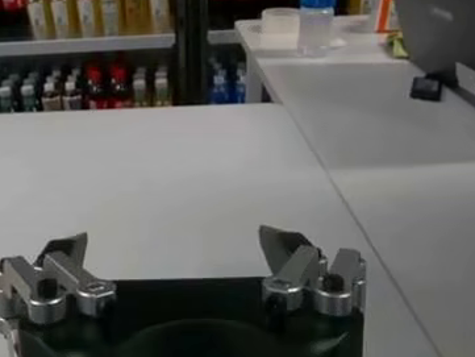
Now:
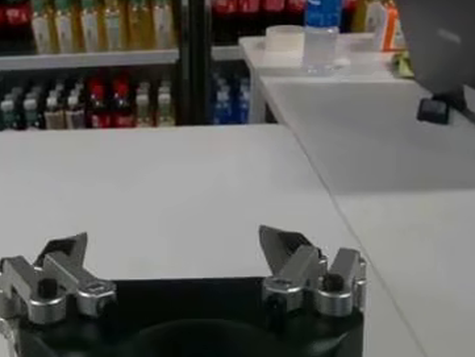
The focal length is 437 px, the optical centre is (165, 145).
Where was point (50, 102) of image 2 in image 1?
[47, 87]
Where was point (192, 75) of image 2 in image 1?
[189, 60]
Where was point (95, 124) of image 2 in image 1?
[92, 107]
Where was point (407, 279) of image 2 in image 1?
[397, 246]
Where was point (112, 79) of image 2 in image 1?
[109, 64]
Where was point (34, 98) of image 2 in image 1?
[32, 84]
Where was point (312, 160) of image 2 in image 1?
[307, 136]
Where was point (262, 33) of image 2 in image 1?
[258, 16]
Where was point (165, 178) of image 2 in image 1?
[163, 155]
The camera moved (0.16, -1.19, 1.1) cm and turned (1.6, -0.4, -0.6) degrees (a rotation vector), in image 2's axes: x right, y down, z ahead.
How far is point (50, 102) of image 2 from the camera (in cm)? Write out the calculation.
Same point in image 1: (47, 87)
Lens distortion: small
Corrected for the turn = (47, 87) rotated by (-1.6, 0.4, 0.6) degrees = (51, 98)
Parallax in y = 98 - 102 = -4 px, too small to triangulate
Depth ≈ 136.2 cm
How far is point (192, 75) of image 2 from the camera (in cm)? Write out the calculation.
Same point in image 1: (189, 60)
Lens distortion: small
Corrected for the turn = (189, 60) rotated by (-1.6, 0.4, 0.6) degrees = (193, 73)
Parallax in y = 73 - 75 = -2 px, too small to triangulate
Depth ≈ 122.9 cm
